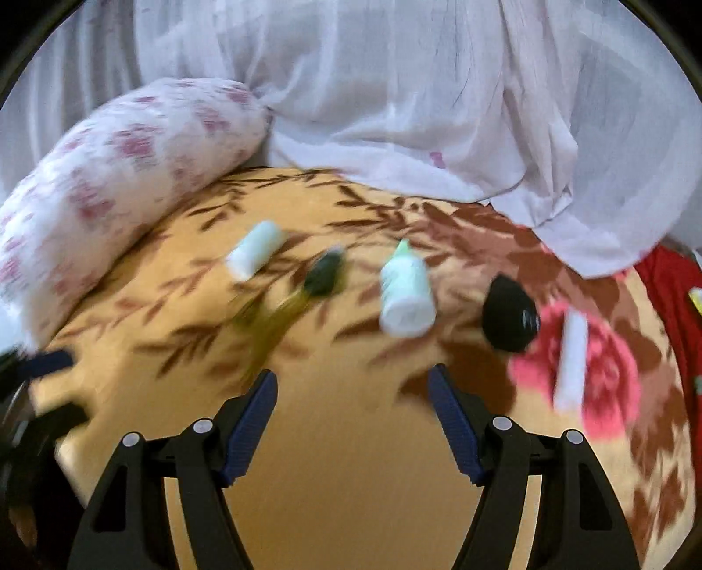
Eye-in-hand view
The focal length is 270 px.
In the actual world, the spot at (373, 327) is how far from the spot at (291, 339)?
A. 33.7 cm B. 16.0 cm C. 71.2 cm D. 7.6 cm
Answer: D.
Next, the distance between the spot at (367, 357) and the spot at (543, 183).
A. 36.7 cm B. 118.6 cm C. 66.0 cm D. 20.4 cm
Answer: A.
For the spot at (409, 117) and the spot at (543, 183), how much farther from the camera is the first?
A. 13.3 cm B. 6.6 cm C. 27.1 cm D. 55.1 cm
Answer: B.
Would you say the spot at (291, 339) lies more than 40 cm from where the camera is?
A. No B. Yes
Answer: A.
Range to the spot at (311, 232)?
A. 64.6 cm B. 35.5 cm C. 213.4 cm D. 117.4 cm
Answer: B.
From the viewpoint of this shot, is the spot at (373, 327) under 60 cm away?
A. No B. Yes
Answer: B.
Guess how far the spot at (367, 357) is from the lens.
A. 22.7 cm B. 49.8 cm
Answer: A.
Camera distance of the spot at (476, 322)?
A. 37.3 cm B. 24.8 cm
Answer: B.
